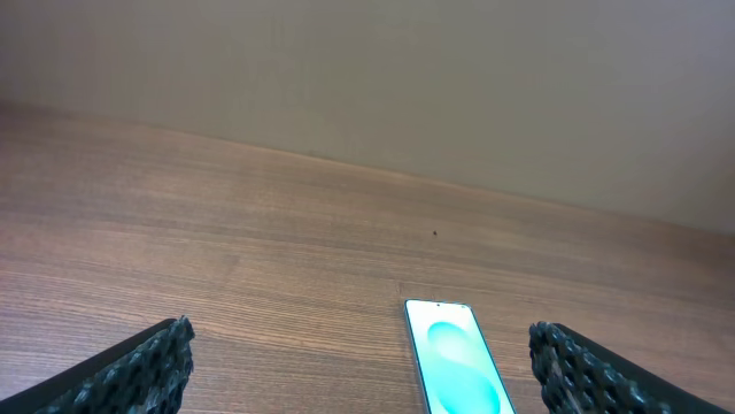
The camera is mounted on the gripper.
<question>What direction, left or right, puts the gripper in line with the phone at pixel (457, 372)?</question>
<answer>right</answer>
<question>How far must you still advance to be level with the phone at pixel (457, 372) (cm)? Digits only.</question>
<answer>13.7</answer>
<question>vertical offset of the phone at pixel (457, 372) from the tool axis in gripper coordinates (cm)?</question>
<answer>17.5 down</answer>
